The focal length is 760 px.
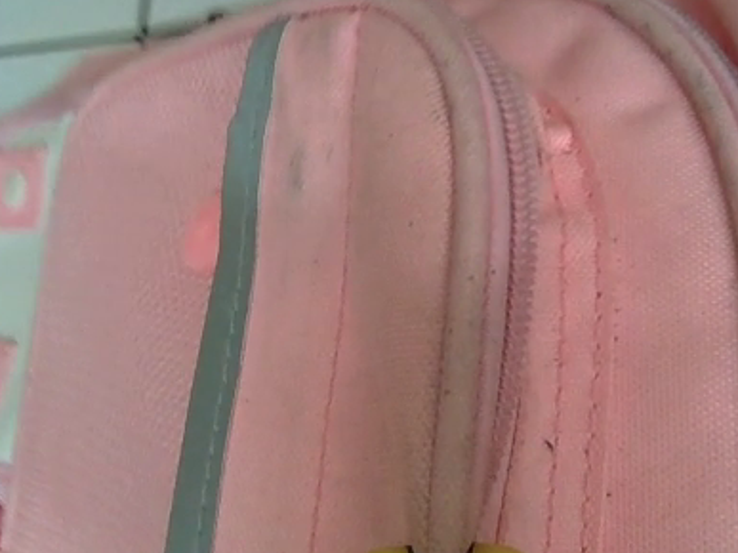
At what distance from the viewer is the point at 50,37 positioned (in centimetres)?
44.2

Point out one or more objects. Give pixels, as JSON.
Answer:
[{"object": "pale grey strip", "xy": [222, 389]}]

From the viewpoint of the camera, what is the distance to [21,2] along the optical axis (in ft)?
1.494

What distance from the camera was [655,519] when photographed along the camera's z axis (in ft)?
0.382

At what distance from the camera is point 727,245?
136 millimetres

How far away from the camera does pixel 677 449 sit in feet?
0.398

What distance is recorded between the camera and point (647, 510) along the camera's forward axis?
0.117 meters
